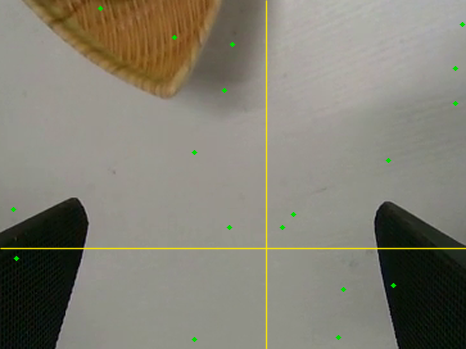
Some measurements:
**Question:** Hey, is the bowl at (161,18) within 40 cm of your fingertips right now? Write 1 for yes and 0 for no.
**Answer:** 1

